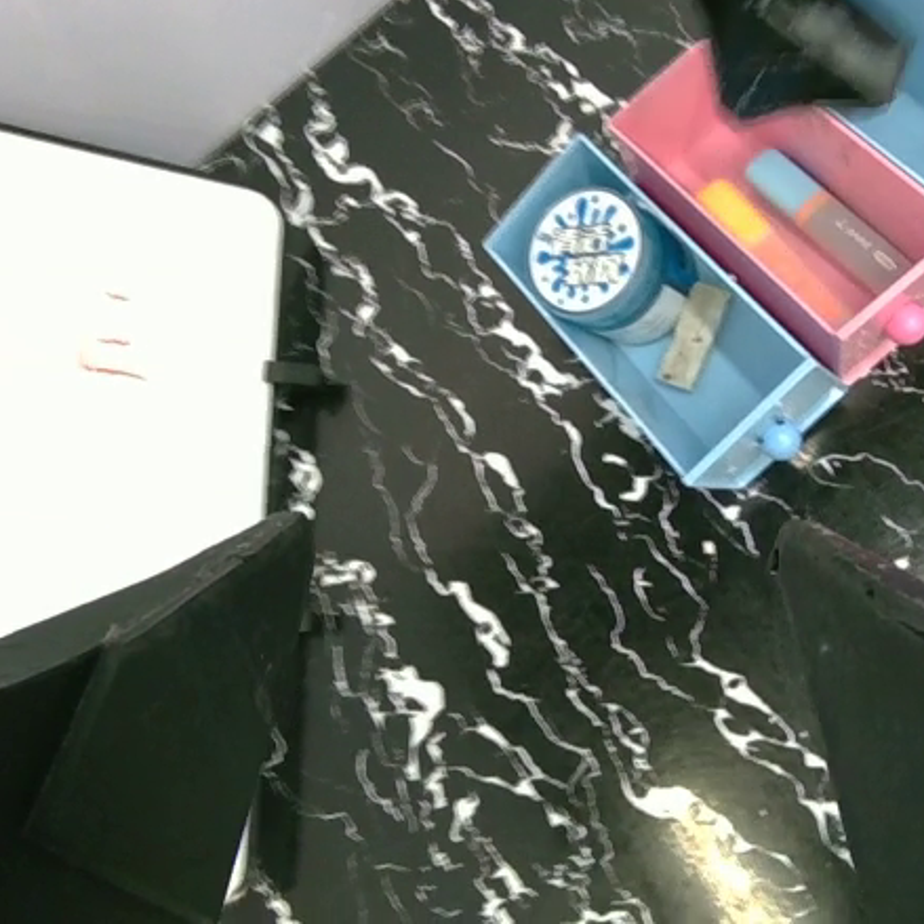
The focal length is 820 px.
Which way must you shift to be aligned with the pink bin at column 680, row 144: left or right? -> Right
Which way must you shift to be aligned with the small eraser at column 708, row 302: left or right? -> Right
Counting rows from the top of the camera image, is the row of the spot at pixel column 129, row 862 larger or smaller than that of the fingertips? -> Larger
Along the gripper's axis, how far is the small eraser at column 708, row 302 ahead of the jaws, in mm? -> 245 millimetres
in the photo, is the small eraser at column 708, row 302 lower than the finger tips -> No
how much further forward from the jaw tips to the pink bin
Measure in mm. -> 339 millimetres
